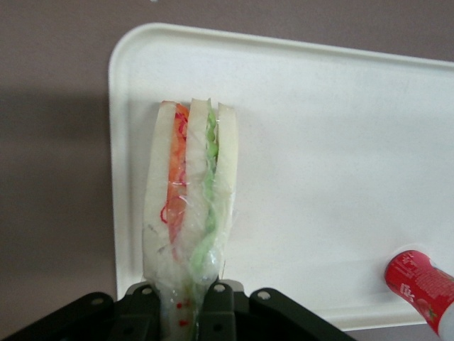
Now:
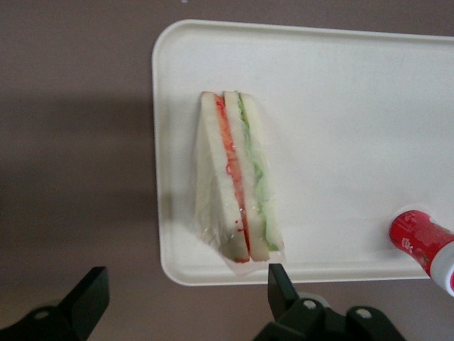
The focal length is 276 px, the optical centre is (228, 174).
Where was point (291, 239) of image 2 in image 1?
[277, 285]
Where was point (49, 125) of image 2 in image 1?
out of view
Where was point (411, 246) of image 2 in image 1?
[412, 295]
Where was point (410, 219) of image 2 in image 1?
[409, 262]
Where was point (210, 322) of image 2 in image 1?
out of view
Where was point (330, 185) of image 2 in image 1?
[323, 224]
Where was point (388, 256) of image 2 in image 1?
[383, 299]
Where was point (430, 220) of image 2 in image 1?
[431, 264]
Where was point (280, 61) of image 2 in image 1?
[271, 80]
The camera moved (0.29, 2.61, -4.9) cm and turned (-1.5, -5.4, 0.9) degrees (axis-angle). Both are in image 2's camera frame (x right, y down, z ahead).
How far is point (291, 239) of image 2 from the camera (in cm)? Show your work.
Same point in image 1: (277, 285)
Lens distortion: small
Without the rotation = (277, 285) rotated by (1.5, 5.4, -0.9) degrees = (305, 278)
Parallax in y = 278 - 239 = 39 px
Pixels from centre = 278 - 174 = 104 px
Depth = (focal length * move down - pixels from centre * move ahead) / parallax = (276 * 2.61 - 104 * (-4.9)) / 39 = (720.36 - (-509.6)) / 39 = 1229.96 / 39 = 31.5 cm
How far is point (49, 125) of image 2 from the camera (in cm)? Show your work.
Same point in image 1: out of view, so can't triangulate
Depth by eye ≈ 25.5 cm
